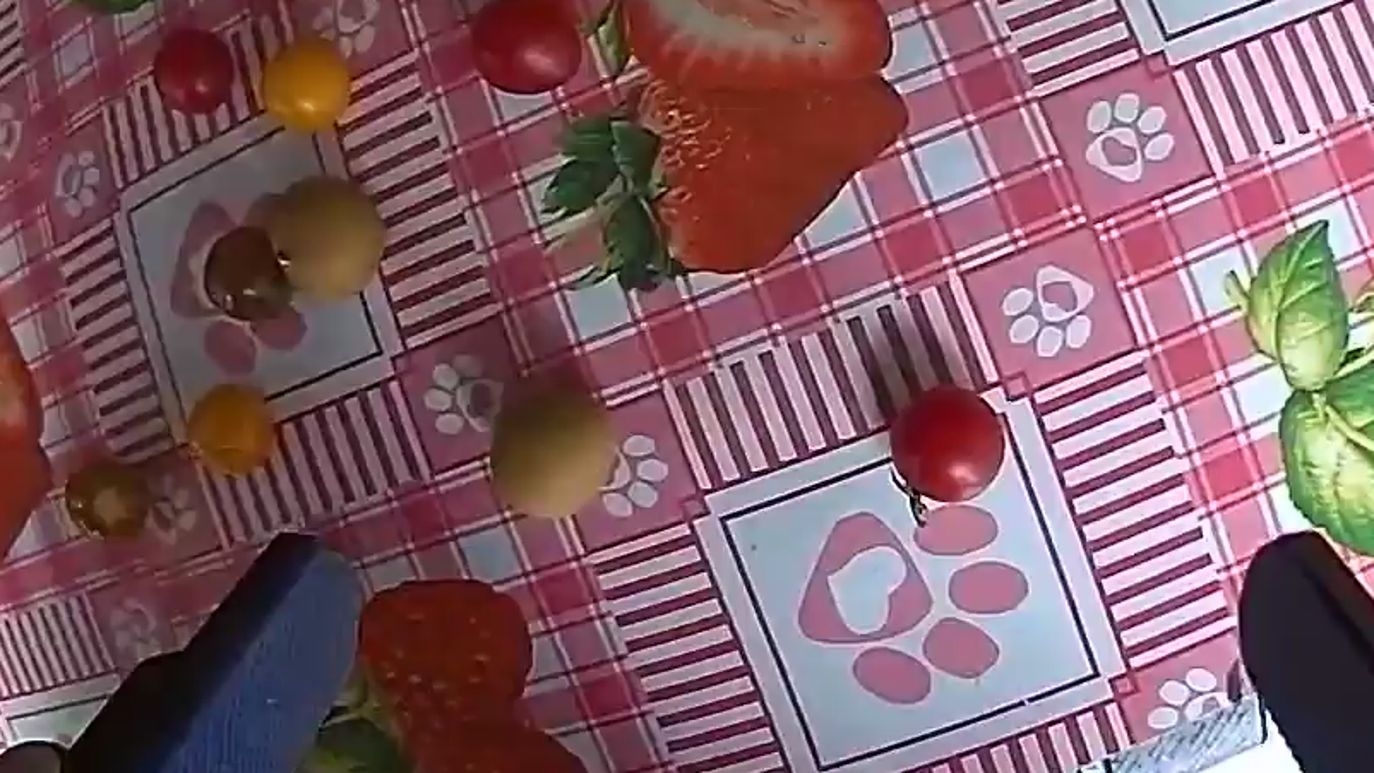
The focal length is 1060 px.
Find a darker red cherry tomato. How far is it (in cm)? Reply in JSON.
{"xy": [948, 439], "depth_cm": 20.1}
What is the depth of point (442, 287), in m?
0.232
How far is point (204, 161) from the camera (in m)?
0.242
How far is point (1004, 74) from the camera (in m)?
0.221
